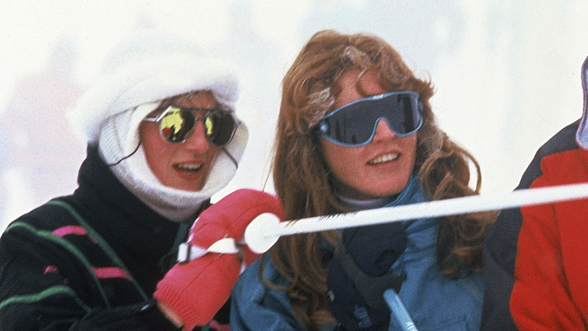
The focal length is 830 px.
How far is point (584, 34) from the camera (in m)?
1.059
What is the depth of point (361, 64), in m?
1.081
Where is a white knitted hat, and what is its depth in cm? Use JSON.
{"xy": [139, 97], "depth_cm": 111.7}
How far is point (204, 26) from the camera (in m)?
1.222
